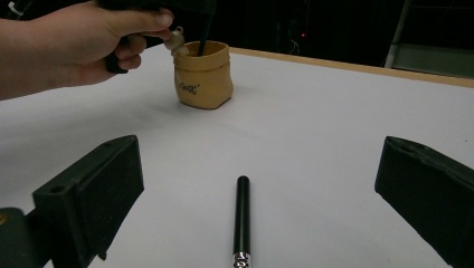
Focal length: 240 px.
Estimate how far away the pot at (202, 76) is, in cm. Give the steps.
Real span ~ 7.6 cm
Opposite edges: (174, 76), (229, 74)
Span in pixels = sqrt((229 - 174)**2 + (76 - 74)**2) = 55 px
Depth = focal length * real span / span in pixels = 240 * 7.6 / 55 = 33.2 cm
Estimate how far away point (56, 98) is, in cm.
41.8
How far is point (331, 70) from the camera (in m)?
0.428
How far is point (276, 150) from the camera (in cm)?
25.9
